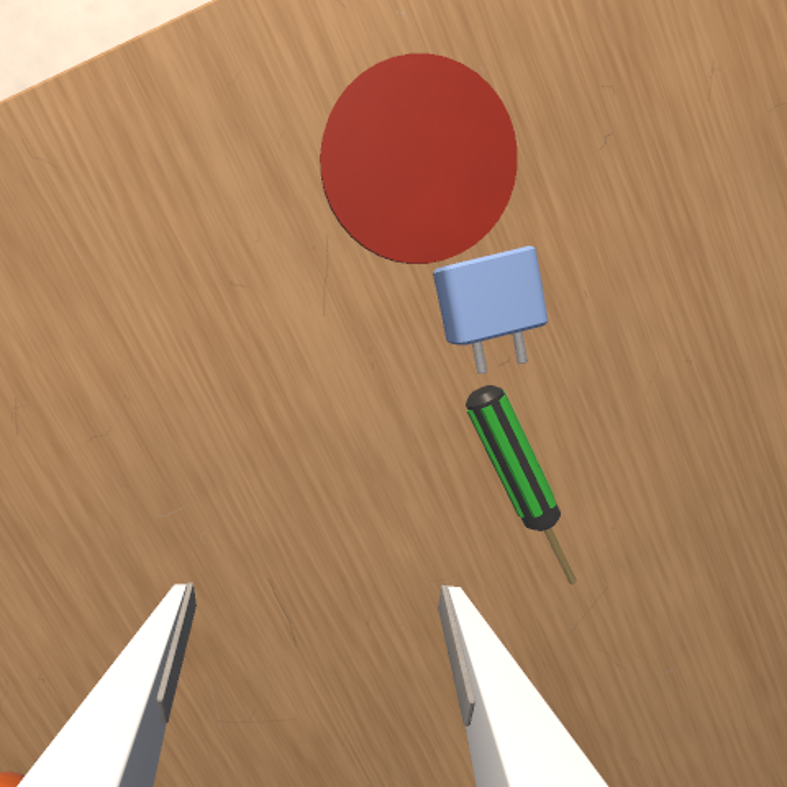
fingertip-nearest of the coaster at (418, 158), the charger: The charger.
fingertips to the screwdriver along approach axis: 99 mm.
nearer to end effector the surface at (300, 589) vs the surface at (100, 627): The surface at (300, 589).
sideways alignment to the screwdriver: 88 mm right.
